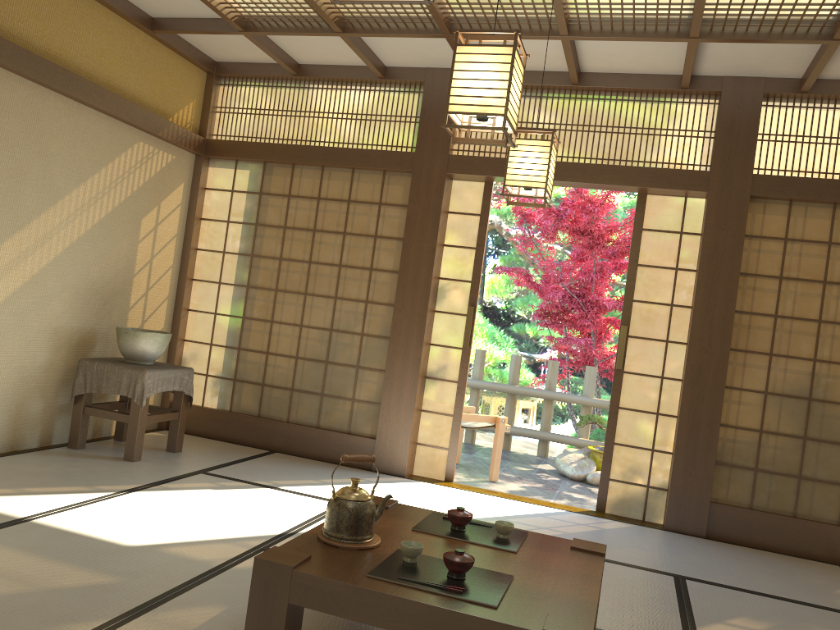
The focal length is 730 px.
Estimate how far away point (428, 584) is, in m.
2.163
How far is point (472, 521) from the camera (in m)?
2.933
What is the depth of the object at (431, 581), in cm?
226.4
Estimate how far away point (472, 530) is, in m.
2.814
